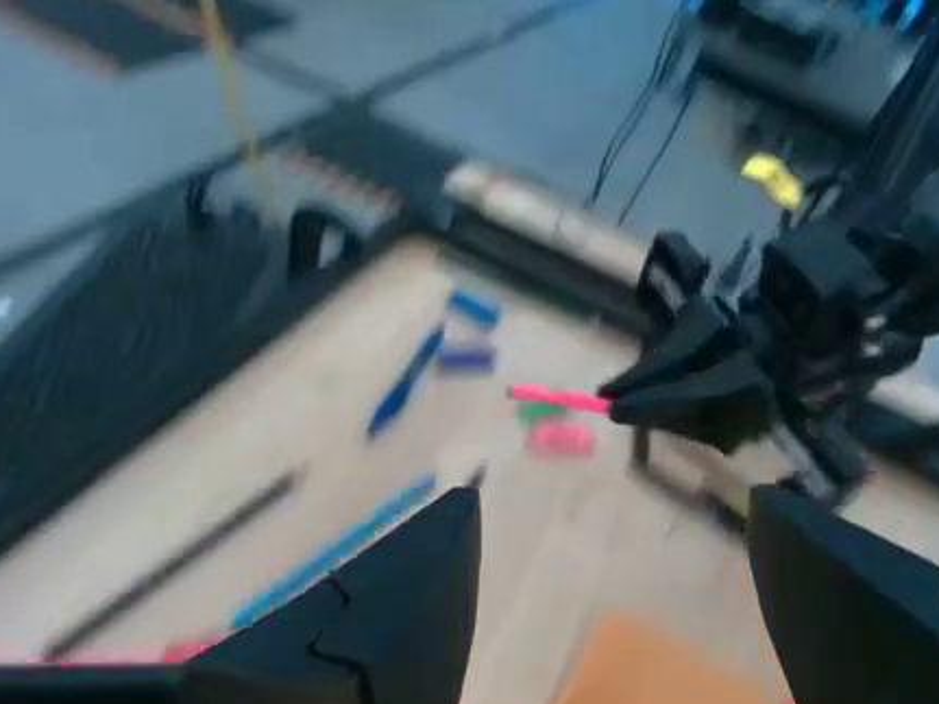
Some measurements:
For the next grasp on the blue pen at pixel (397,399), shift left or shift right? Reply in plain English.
To center on the blue pen at pixel (397,399), the arm must translate left.
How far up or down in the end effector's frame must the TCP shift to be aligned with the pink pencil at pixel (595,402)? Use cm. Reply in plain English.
The up/down offset of the pink pencil at pixel (595,402) from the tool axis, in the gripper's own frame, is 7.0 cm down.
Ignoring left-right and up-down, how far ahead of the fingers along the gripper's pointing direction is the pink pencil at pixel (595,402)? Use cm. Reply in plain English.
The axial distance from the jaws to the pink pencil at pixel (595,402) is 24.3 cm.
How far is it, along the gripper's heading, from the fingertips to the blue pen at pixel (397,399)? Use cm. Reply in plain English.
Along the gripper's pointing direction, the blue pen at pixel (397,399) lies ahead of the fingertips by 39.9 cm.
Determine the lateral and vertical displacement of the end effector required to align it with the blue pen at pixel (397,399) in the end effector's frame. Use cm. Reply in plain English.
To center the blue pen at pixel (397,399) on the tool axis, the gripper moves 12.9 cm left and 12.5 cm down.
